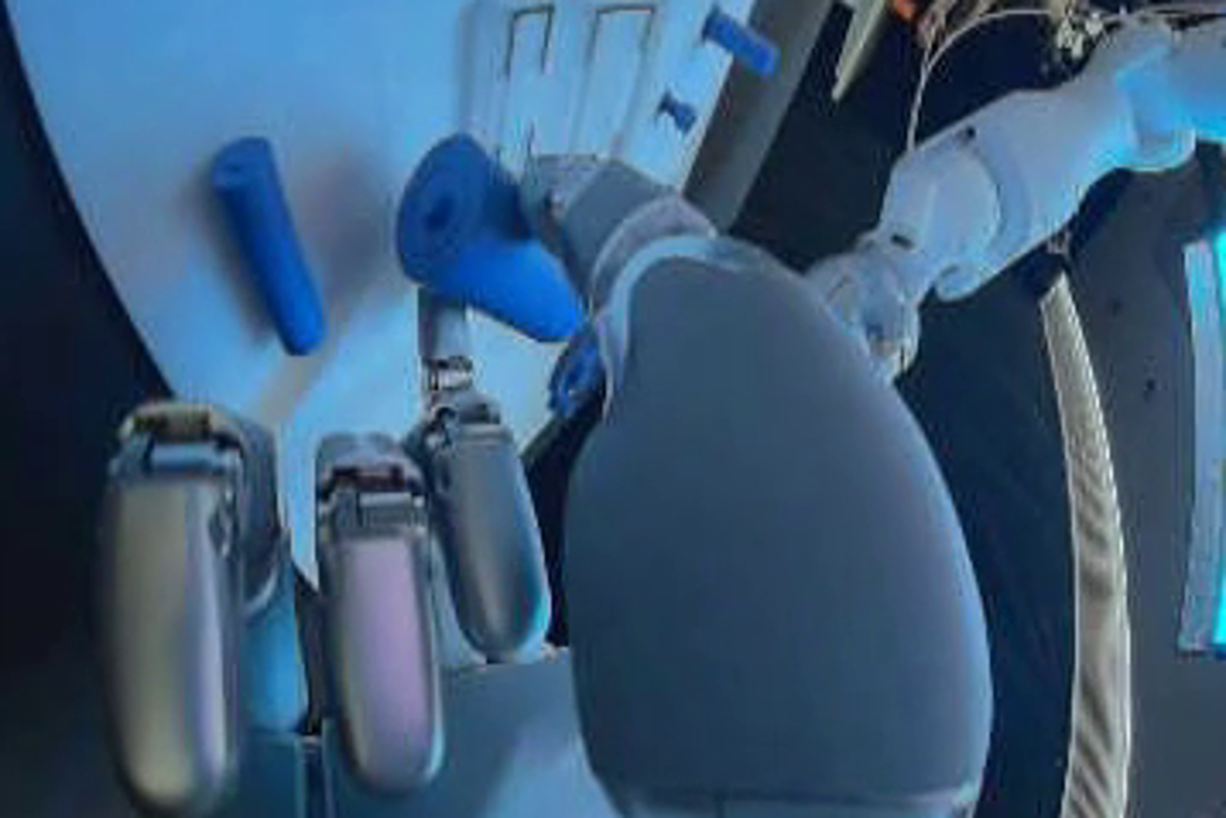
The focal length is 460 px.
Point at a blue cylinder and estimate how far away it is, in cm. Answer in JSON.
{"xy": [268, 241], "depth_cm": 8.9}
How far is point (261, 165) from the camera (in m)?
0.081
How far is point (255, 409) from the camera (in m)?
0.129
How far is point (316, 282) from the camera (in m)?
0.128
